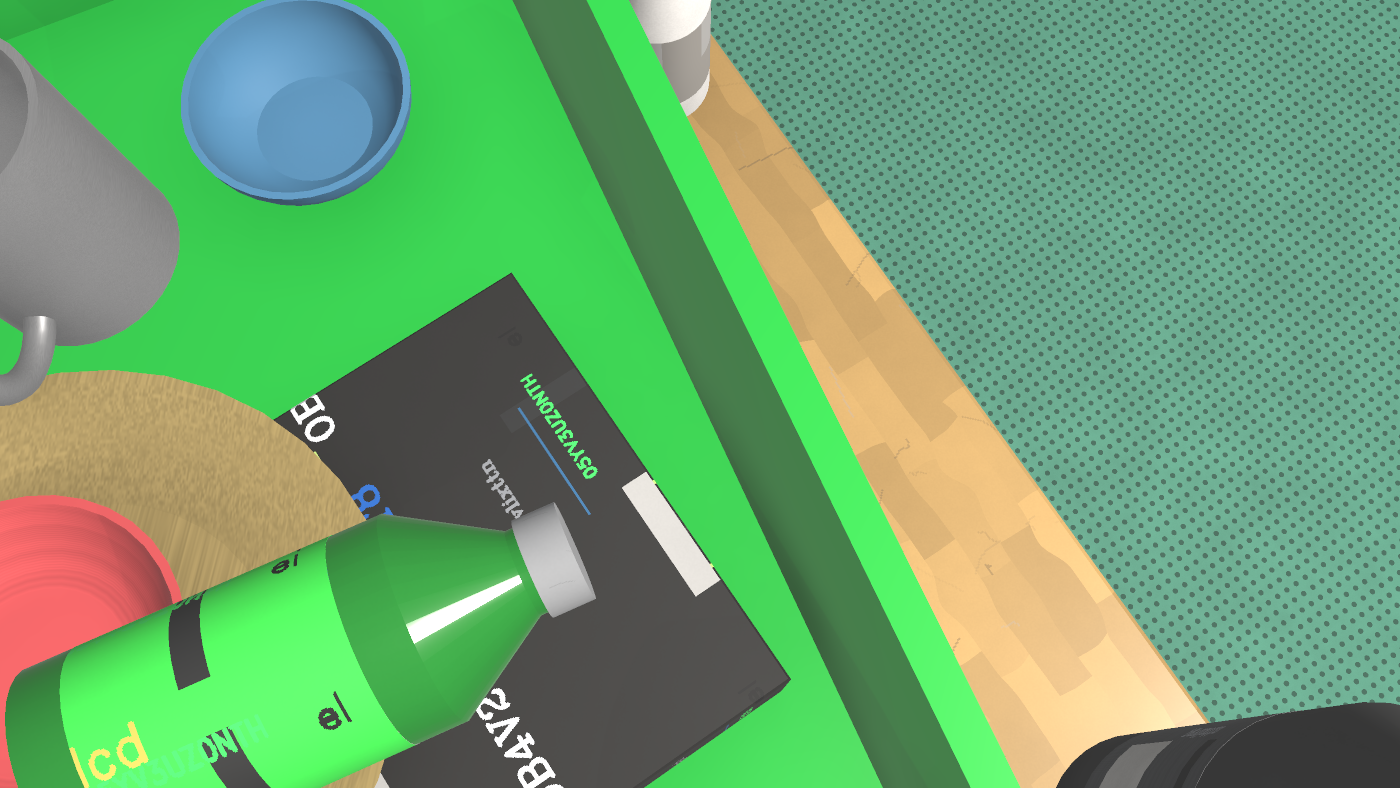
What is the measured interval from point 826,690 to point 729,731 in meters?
0.040

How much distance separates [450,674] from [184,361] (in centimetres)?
26.0

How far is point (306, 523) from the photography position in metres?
0.459

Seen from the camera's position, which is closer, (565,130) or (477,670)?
(477,670)

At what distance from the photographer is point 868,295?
22.41 inches

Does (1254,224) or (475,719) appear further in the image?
(1254,224)

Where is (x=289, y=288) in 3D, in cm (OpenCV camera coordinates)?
(-17.1, -4.4, 56.6)

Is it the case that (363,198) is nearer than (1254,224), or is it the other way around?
(363,198)

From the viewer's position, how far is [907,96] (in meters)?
1.383

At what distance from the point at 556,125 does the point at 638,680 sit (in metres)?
0.250

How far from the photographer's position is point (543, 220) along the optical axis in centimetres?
57.5

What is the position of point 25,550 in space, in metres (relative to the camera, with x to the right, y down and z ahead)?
(-0.223, 0.052, 0.450)

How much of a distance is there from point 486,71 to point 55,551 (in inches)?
10.60

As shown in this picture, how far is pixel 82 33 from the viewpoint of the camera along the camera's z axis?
599 mm

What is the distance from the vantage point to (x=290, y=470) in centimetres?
45.8

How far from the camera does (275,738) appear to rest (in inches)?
13.82

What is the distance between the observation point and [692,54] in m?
0.546
